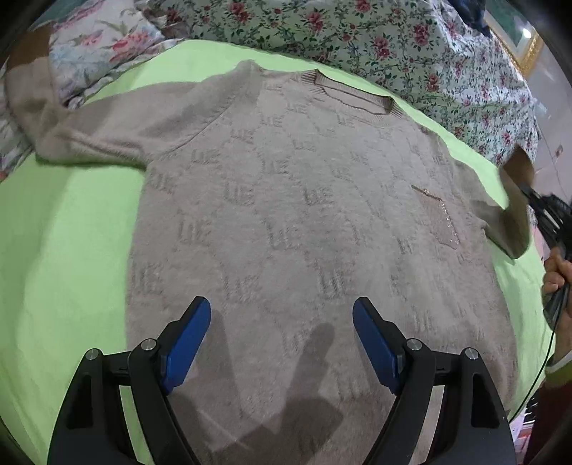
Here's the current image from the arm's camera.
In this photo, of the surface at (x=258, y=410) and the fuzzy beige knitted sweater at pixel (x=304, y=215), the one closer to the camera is the surface at (x=258, y=410).
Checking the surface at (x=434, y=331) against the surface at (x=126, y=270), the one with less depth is the surface at (x=126, y=270).
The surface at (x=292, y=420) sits 10.3 cm from the camera.
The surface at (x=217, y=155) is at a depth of 17.5 cm.
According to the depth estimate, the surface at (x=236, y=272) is 14.0 cm from the camera.
